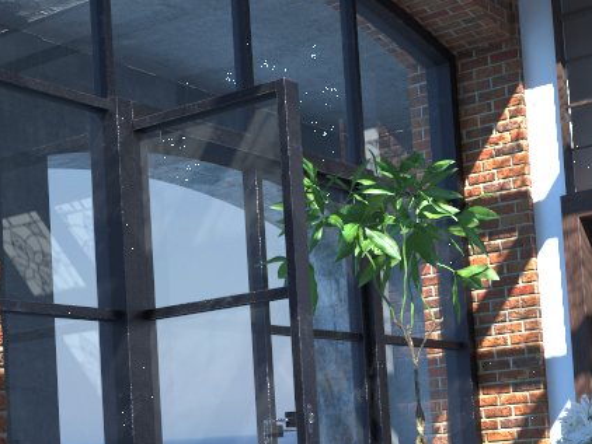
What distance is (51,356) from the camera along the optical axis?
15.0 feet

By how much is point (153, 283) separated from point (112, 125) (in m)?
0.63

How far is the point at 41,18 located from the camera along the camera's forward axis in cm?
484

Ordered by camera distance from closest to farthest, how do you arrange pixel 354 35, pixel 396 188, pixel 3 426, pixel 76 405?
pixel 3 426
pixel 76 405
pixel 396 188
pixel 354 35

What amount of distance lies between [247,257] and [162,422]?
29.2 inches

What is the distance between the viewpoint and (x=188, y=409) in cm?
471

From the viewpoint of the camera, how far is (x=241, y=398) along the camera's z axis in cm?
455

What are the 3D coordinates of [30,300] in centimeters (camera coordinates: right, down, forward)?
(-95, 29, 454)

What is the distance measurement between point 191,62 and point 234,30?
37 centimetres

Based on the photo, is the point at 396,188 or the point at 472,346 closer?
the point at 396,188

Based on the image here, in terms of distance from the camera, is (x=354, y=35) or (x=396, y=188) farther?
(x=354, y=35)

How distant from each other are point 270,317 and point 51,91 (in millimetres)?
1167

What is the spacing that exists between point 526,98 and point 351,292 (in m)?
1.65

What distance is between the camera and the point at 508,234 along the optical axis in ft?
22.5

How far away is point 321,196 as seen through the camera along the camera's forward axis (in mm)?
5268

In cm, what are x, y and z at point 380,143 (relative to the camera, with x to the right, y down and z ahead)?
(45, -41, 659)

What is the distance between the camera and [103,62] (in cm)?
503

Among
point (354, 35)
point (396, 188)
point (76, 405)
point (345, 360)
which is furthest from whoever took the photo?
point (354, 35)

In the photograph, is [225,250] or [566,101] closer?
[225,250]

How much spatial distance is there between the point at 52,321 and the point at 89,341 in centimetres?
18

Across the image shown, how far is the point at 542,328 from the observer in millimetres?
6697

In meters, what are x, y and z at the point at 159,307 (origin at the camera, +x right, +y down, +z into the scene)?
(-0.53, 0.33, 4.86)

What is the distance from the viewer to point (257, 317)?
4555mm
